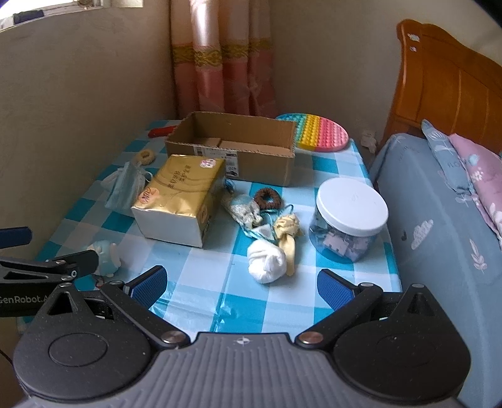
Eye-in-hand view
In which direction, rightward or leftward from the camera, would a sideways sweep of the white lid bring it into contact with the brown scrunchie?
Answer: leftward
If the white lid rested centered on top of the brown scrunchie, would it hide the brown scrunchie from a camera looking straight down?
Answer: yes
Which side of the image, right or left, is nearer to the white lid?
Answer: right
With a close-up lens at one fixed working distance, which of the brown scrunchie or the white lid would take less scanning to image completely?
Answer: the brown scrunchie
